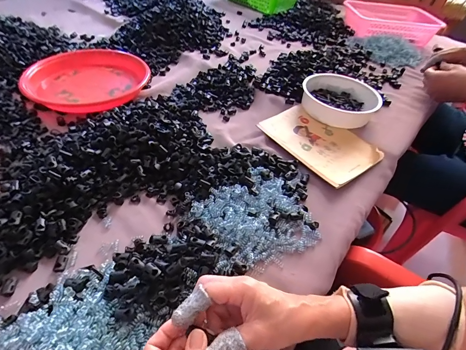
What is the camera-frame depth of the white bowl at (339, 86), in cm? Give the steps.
Edge pixels: (302, 86), (382, 106)
Physical span across the view ≈ 18.2 cm
Span in pixels = √((382 - 302)² + (106 - 86)²) = 82 px
Focal length ≈ 270 px
Distance from the camera = focal length · physical span / span in pixels = 270 · 18.2 / 82 = 59.9 cm
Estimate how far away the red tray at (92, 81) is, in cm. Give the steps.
Edge pixels: (18, 85), (150, 77)
Physical span across the view ≈ 29.5 cm
Span in pixels = √((150 - 18)² + (85 - 77)²) = 132 px
Distance from the camera = focal length · physical span / span in pixels = 270 · 29.5 / 132 = 60.3 cm
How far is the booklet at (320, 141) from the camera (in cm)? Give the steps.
Edge pixels: (257, 124), (383, 157)
Physical span across the view ≈ 25.7 cm
Span in pixels = √((383 - 257)² + (157 - 124)²) = 130 px
Distance from the camera = focal length · physical span / span in pixels = 270 · 25.7 / 130 = 53.4 cm
